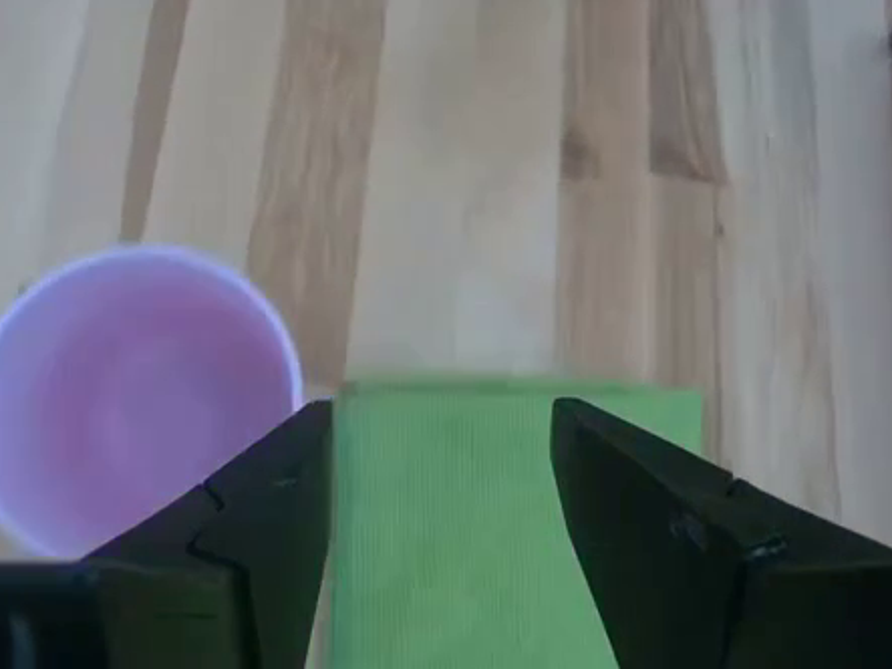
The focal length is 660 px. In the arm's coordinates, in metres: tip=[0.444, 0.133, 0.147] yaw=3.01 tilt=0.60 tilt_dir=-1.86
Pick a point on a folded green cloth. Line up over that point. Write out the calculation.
Folded green cloth: pixel (470, 518)
Going straight down, the gripper lands at: (367, 447)
Offset right in the picture ≈ 0.039 m
Offset up in the picture ≈ -0.027 m
Picture right, in the arm's axes = (cos(yaw), sin(yaw)) = (cos(3.01), sin(3.01)) = (-0.991, 0.131)
Picture up, in the arm's axes = (-sin(yaw), cos(yaw)) = (-0.131, -0.991)
Move = offset right × picture right + offset up × picture up = 0.039 × (-0.991, 0.131) + (-0.027) × (-0.131, -0.991) = (-0.035, 0.032) m
Goal = tip + move = (0.444, 0.133) + (-0.035, 0.032) = (0.409, 0.165) m
Distance to move = √((-0.035)² + 0.032²) = 0.047 m
Already lined up (within 0.02 m)? 0.047 ≥ 0.02, so no
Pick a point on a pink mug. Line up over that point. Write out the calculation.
Pink mug: pixel (127, 397)
Going straight down, the gripper lands at: (367, 447)
Offset right in the picture ≈ -0.094 m
Offset up in the picture ≈ 0.019 m
Picture right, in the arm's axes = (cos(yaw), sin(yaw)) = (cos(3.01), sin(3.01)) = (-0.991, 0.131)
Picture up, in the arm's axes = (-sin(yaw), cos(yaw)) = (-0.131, -0.991)
Move = offset right × picture right + offset up × picture up = -0.094 × (-0.991, 0.131) + 0.019 × (-0.131, -0.991) = (0.091, -0.031) m
Goal = tip + move = (0.444, 0.133) + (0.091, -0.031) = (0.535, 0.102) m
Distance to move = √(0.091² + (-0.031)²) = 0.096 m
Already lined up (within 0.02 m)? 0.096 ≥ 0.02, so no
